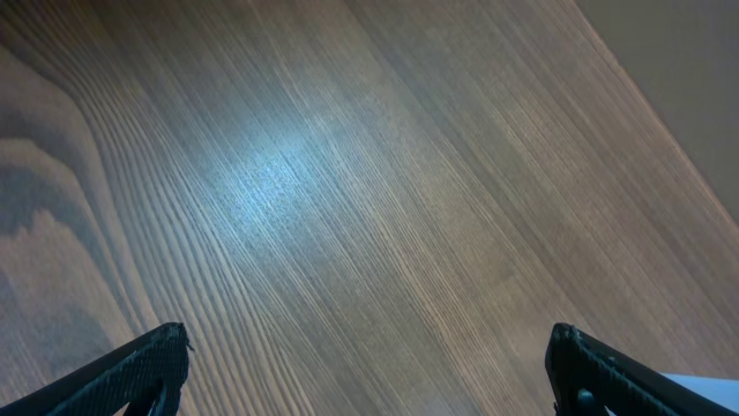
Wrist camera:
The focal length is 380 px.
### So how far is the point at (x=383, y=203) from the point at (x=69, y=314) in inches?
10.7 inches.

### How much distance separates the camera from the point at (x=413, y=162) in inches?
14.8 inches.

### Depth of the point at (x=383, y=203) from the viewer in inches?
14.1 inches.

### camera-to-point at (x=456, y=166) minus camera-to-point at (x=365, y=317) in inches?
2.1 inches.

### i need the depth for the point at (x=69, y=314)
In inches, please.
11.4 inches.

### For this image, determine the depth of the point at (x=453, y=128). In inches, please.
15.5 inches.

